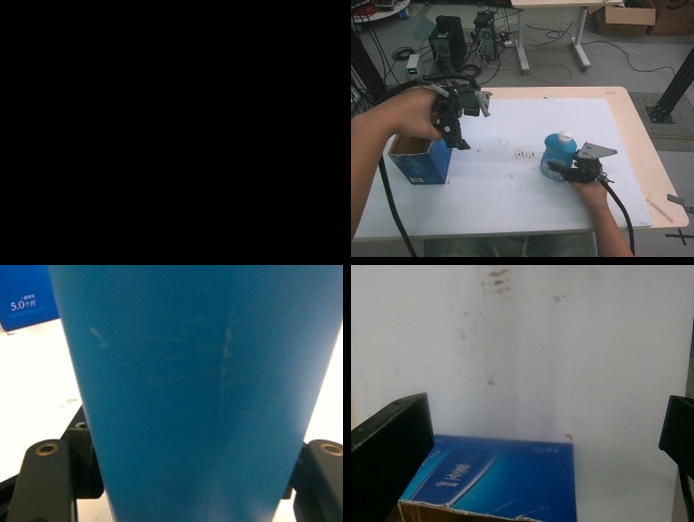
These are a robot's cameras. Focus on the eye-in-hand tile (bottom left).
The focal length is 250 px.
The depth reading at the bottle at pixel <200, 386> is 43mm.
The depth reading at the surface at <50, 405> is 203mm.
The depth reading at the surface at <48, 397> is 211mm.
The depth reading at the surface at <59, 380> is 232mm.
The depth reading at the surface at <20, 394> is 214mm.
